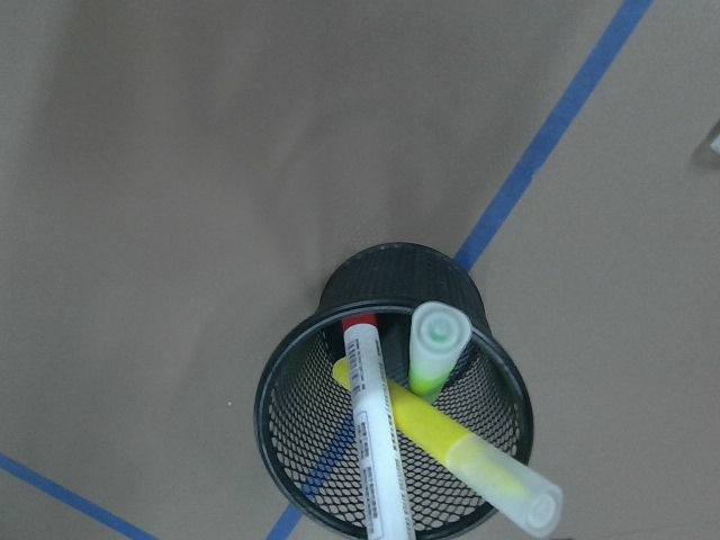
Work out how far the point at (102, 145) is from the camera's viewpoint. Use centimetres. Answer in JSON. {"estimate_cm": 25.2}
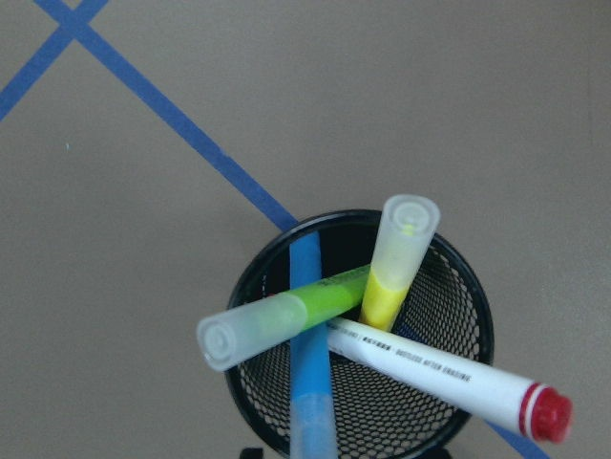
Work out how far the point at (548, 31) is from the camera's viewpoint. Use centimetres. Answer in JSON. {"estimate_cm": 23.7}
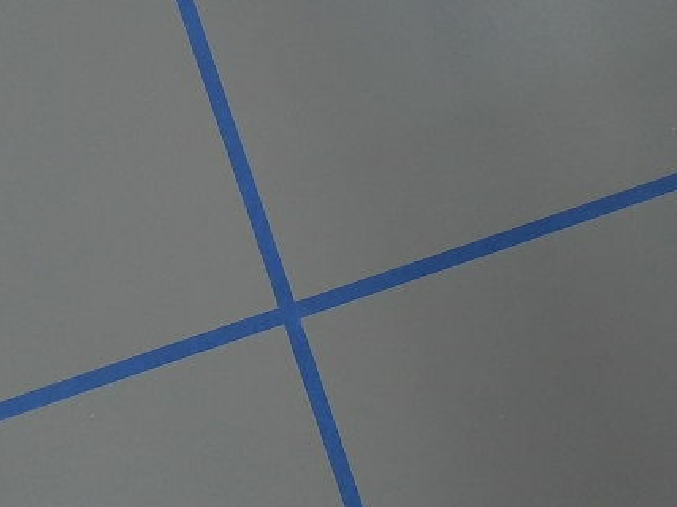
Work out how far the point at (284, 27) is from the camera's viewpoint. Use centimetres. Answer in JSON. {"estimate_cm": 45.5}
